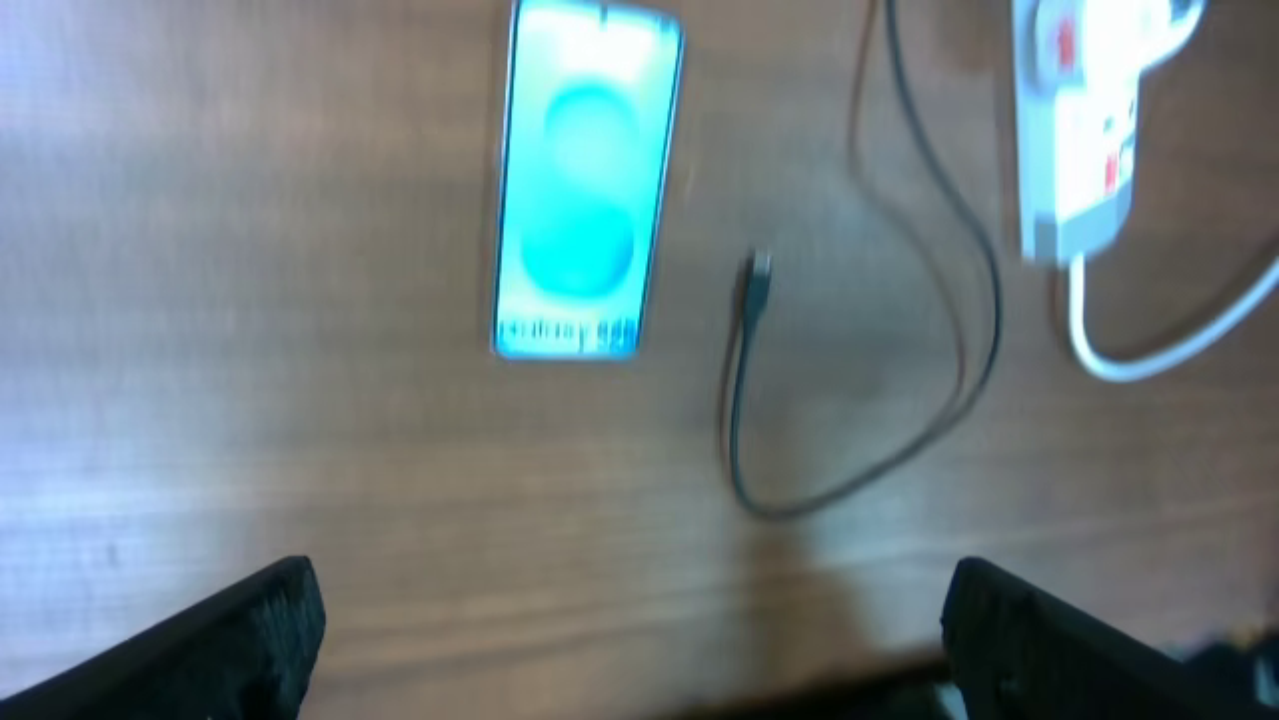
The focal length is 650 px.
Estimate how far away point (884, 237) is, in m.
0.345
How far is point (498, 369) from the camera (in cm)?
30.0
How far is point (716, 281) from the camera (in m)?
0.321
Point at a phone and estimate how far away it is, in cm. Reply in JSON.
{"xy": [596, 53], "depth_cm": 25.6}
